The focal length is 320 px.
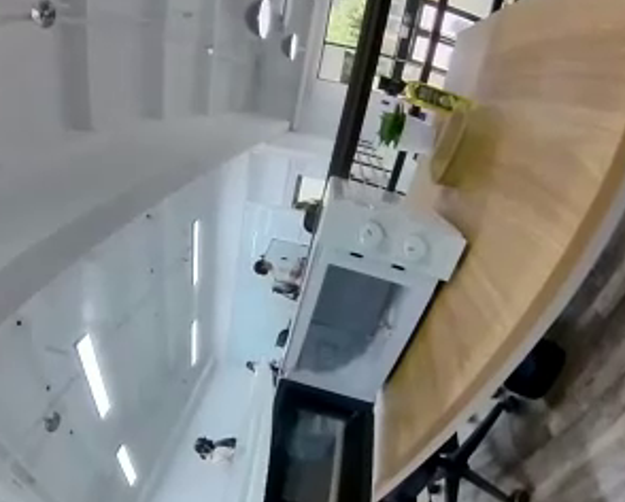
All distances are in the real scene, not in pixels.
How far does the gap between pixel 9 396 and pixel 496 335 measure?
382.0 centimetres

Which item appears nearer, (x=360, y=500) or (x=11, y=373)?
(x=360, y=500)

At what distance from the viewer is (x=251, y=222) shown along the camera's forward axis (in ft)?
19.694

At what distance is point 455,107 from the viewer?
2.460ft

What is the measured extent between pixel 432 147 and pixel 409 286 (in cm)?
53.8

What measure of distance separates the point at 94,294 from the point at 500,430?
4.160m

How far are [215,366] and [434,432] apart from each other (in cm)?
650.9

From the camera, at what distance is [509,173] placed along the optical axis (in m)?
0.519

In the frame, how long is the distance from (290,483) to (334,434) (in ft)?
0.556

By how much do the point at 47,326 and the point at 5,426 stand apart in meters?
1.192

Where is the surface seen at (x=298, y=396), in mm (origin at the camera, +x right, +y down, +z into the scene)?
(-23, 334, 696)

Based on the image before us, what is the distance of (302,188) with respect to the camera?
600.2 cm

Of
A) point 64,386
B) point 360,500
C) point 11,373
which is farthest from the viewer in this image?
point 64,386

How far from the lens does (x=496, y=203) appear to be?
0.537 meters

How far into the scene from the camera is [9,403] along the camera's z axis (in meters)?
2.043

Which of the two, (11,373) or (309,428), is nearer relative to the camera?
(309,428)

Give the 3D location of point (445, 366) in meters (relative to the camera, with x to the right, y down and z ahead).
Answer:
(0.231, 0.181, 0.516)

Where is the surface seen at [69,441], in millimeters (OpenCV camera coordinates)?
(-3088, 2269, 2802)

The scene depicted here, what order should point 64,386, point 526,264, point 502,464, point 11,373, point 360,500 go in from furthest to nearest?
point 64,386
point 11,373
point 502,464
point 360,500
point 526,264

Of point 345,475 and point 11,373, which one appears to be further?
point 11,373

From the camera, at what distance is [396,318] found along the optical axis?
671 mm

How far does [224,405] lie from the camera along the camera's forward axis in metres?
5.492

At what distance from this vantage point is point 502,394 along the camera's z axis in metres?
1.294
